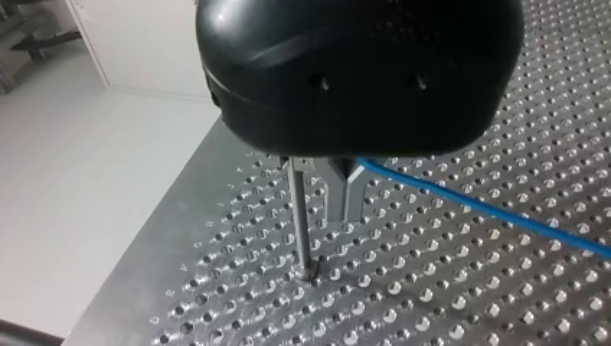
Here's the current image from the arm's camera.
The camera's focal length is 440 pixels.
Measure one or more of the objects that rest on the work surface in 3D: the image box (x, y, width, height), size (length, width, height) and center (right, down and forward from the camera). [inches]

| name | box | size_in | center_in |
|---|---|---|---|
| metal rod | [288, 157, 28, 123] | [0.5, 0.4, 3.7] | [-0.1, 1.4, 10.4] |

